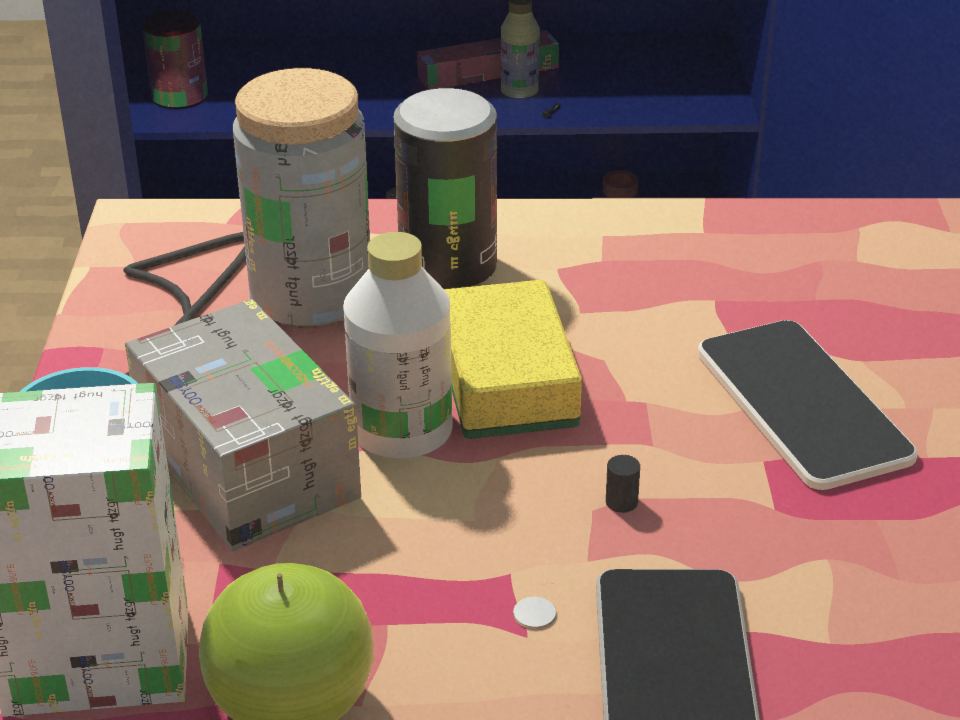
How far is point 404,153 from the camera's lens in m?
1.113

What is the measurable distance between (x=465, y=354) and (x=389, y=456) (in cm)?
7.8

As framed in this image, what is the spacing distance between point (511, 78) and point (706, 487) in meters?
1.369

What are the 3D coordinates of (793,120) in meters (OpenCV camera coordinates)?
(0.390, -0.298, 2.174)

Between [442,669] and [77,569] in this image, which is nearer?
[77,569]

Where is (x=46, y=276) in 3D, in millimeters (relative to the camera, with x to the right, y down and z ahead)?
(-701, -135, 2824)

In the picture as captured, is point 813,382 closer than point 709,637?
No

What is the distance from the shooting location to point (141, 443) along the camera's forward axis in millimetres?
798

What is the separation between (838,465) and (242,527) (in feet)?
1.121

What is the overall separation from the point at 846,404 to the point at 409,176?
12.20 inches

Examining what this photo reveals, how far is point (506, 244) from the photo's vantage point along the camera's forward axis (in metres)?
1.215

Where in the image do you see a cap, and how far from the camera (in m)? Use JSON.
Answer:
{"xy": [622, 483], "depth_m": 0.974}

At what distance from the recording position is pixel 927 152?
192.1 cm

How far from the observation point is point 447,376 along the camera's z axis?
101.6 centimetres

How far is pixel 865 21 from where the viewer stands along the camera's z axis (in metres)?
1.974

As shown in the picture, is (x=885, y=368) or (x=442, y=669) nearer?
(x=442, y=669)

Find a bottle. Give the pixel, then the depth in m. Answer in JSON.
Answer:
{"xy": [399, 351], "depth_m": 0.981}

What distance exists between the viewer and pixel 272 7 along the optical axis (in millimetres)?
2437

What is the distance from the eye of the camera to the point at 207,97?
2317 mm
